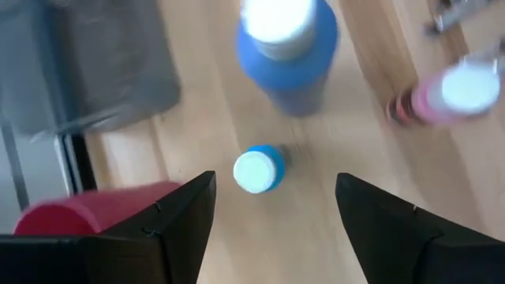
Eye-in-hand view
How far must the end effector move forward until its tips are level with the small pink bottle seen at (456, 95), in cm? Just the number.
4.1
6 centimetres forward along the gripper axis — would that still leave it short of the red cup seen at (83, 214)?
Nope.
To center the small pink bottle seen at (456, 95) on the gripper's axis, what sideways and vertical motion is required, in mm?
99 right and 34 up
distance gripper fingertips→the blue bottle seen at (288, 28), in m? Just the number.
0.064
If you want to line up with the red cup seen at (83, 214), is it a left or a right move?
left
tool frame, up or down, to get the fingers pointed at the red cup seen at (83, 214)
down
